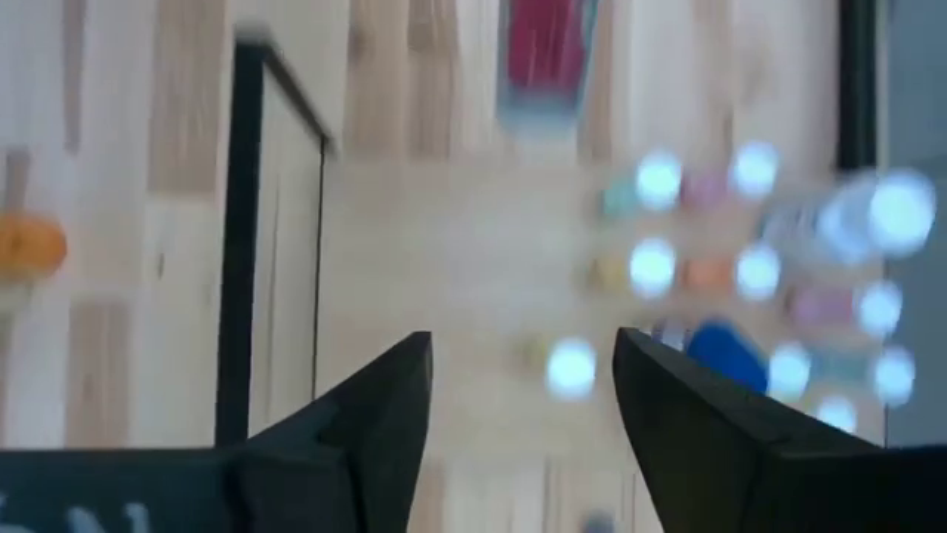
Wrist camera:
[request] How far in the gripper's pointing direction does the wide white cap @ (653, 261) lie beyond the fingertips (meters)?
[reply] 0.155 m
[request] How should I move, left or right, to get my gripper in line with the wide white cap @ (653, 261)?
[reply] Right
